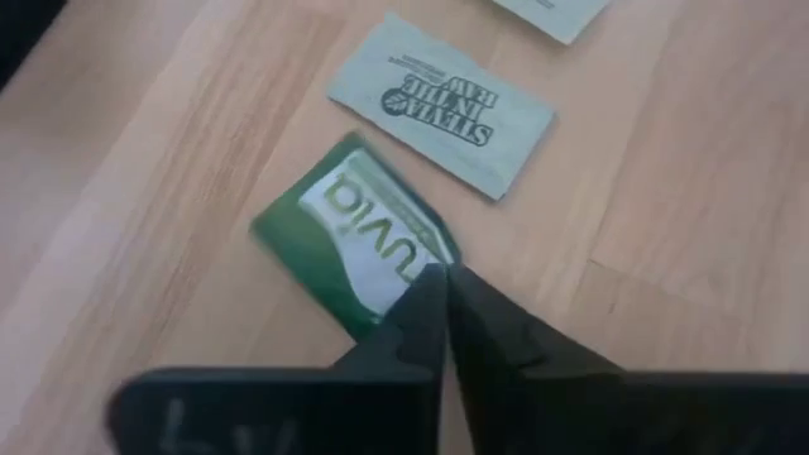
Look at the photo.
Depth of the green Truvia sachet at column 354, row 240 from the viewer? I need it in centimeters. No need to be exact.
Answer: ~10 cm
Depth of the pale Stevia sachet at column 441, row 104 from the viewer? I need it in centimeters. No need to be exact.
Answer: ~11 cm
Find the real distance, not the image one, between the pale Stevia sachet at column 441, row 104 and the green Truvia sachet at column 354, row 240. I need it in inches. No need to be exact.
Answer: ~2 in
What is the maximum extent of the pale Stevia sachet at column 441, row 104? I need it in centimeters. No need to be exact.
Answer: ~6 cm
